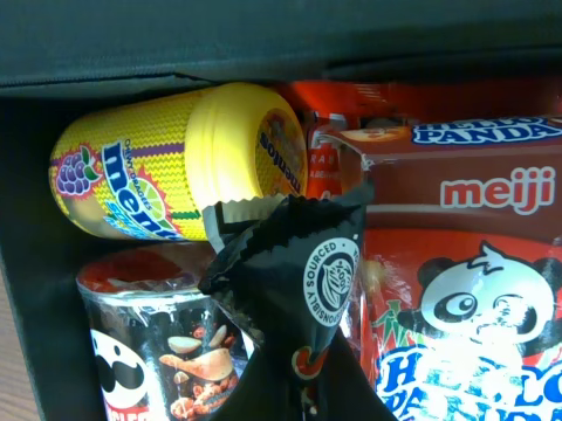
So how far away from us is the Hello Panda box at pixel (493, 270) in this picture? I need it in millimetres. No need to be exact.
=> I'd estimate 84 mm.
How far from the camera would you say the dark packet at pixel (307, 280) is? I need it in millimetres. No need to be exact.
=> Roughly 71 mm from the viewpoint.
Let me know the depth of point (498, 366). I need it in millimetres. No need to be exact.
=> 91 mm from the camera.
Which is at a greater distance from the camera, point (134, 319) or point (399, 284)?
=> Point (134, 319) is more distant.
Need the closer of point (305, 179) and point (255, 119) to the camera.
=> It's point (255, 119).
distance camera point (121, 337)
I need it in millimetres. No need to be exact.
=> Estimated at 150 mm.
